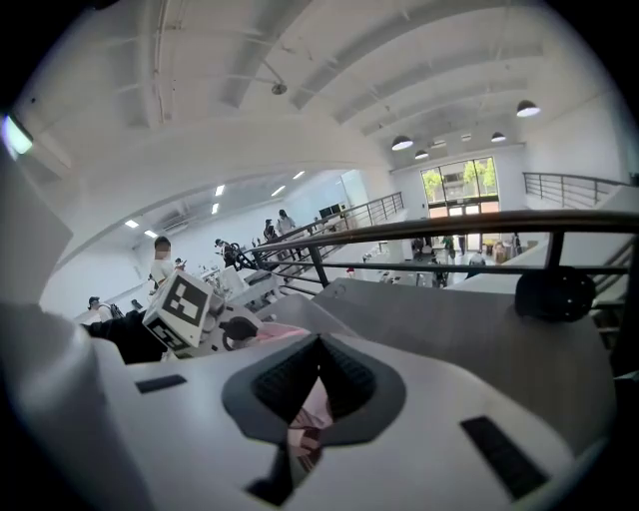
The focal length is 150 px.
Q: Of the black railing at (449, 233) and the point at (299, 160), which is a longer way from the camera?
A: the point at (299, 160)
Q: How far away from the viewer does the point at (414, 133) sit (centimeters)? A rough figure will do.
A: about 408 centimeters
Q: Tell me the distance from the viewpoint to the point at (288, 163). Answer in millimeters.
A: about 2573 millimeters
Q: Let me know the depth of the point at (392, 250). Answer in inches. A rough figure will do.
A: about 267 inches
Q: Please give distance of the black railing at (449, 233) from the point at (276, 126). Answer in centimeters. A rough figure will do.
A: about 340 centimeters
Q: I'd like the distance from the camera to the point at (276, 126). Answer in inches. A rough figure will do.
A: about 92 inches
